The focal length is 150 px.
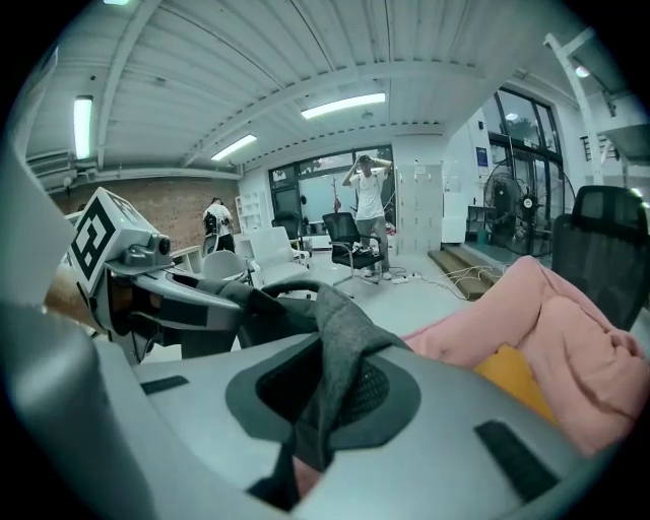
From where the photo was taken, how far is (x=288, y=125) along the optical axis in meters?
2.544

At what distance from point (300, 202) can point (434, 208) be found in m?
3.468

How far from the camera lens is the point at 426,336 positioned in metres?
0.354

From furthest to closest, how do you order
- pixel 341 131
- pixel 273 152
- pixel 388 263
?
pixel 273 152 → pixel 341 131 → pixel 388 263

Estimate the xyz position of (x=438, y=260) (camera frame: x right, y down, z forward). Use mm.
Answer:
(1965, 25, 2416)

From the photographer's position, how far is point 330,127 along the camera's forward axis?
2.838 meters

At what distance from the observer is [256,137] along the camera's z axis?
224.3 centimetres

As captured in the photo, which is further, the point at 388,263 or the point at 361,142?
the point at 361,142

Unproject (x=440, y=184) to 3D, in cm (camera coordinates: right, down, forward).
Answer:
(225.0, -151.0, 251.5)

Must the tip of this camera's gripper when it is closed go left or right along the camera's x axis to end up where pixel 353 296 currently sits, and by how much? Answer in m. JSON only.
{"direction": "right", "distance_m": 0.324}

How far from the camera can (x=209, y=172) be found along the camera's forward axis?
10.429 feet

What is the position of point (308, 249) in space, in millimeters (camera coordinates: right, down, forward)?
(-505, -243, 3776)

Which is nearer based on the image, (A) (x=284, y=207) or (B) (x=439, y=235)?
(B) (x=439, y=235)

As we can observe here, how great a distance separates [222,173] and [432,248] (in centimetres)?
574.1

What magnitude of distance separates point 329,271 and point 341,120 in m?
3.171

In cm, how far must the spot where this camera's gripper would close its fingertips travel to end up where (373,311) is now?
158.9

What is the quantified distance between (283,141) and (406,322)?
14.640 ft

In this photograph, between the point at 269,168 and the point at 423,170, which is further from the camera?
the point at 269,168

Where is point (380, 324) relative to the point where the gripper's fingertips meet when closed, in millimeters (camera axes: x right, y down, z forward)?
(495, 564, 1238)

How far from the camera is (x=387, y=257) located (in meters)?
2.080

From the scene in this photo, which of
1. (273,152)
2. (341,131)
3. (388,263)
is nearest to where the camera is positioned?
(388,263)

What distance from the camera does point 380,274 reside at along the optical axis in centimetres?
202.3

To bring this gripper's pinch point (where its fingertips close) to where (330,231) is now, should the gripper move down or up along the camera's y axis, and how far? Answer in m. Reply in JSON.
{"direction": "up", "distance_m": 0.402}

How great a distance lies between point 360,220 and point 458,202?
2329 mm

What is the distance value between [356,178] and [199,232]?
162.43 inches

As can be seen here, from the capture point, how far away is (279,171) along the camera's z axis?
418.0 cm

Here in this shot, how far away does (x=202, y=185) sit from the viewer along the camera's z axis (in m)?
3.313
